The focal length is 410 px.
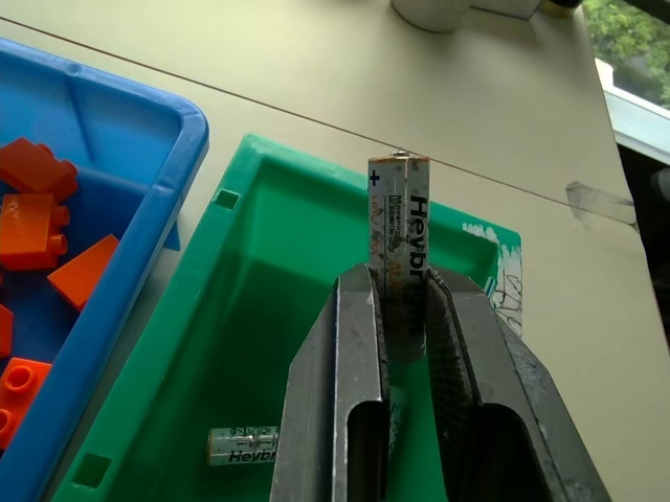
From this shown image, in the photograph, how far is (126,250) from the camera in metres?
0.141

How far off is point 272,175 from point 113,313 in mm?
85

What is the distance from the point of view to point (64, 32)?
270mm

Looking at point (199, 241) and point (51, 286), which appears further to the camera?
point (51, 286)

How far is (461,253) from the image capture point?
0.618 feet

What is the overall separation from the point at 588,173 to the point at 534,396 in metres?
0.398

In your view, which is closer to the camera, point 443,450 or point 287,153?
point 443,450

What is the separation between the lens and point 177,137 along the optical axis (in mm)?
171

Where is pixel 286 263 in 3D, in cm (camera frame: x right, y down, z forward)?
(-2.3, 0.7, 22.4)

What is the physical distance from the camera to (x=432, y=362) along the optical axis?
79 mm

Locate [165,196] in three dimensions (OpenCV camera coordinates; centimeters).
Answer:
(-6.1, -2.0, 15.5)

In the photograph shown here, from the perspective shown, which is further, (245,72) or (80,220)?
(245,72)

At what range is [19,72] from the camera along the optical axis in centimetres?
17.5

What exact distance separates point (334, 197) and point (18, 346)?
0.492ft

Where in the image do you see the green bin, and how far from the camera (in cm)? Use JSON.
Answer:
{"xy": [251, 325], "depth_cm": 20.7}

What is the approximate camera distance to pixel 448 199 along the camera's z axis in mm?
304

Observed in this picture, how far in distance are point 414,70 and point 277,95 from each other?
144 mm

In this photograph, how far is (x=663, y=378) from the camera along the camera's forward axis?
281 millimetres
